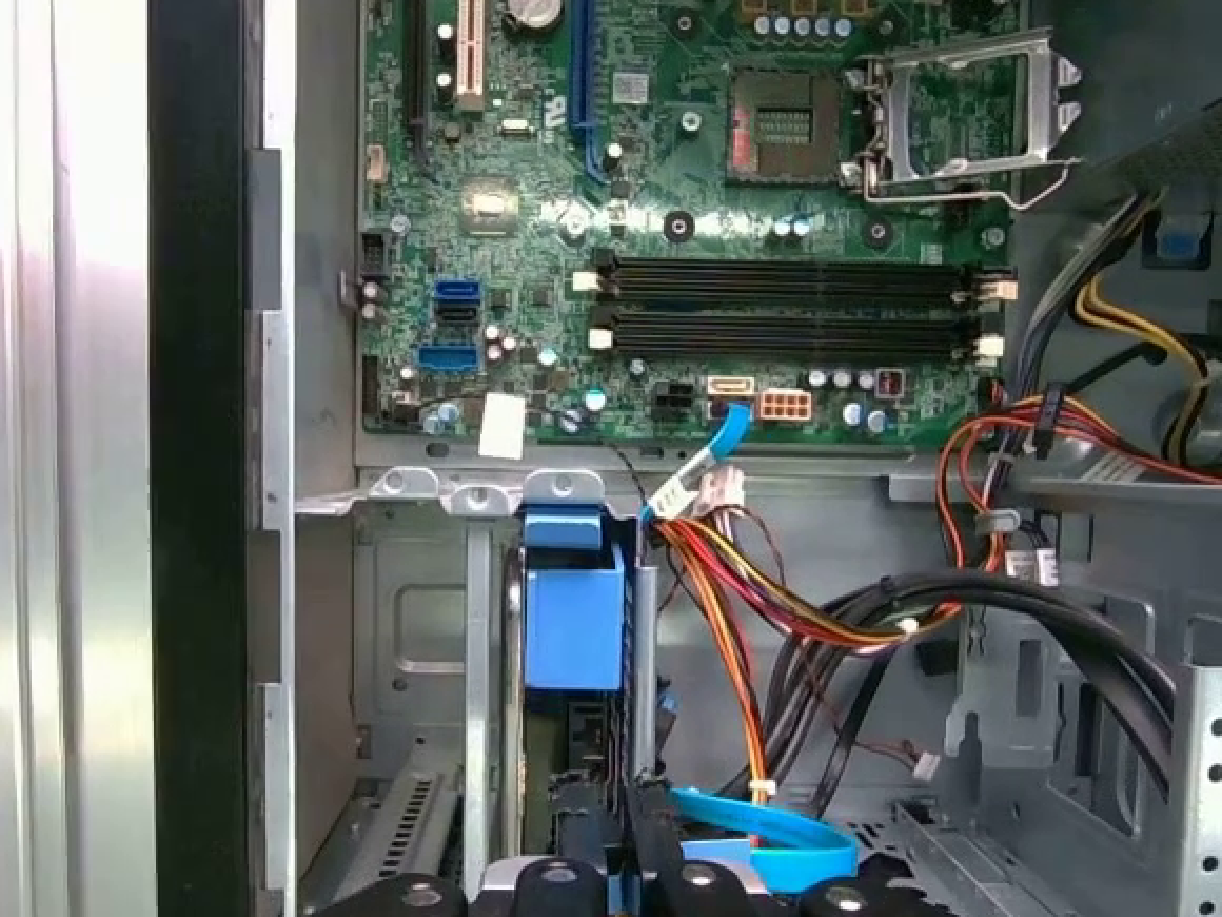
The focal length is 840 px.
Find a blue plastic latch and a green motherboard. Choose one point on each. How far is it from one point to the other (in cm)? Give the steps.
Blue plastic latch: pixel (789, 861), depth ≈ 17.1 cm
Green motherboard: pixel (620, 232), depth ≈ 31.4 cm
Gap across the image ≈ 17.8 cm
Depth gap = 31.4 - 17.1 = 14.3 cm
Total distance = sqrt(gap across the image^2 + depth gap^2) = sqrt(17.8^2 + 14.3^2) = 22.8 cm
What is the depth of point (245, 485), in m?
0.17
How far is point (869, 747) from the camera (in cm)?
34.0
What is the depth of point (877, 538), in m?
0.33
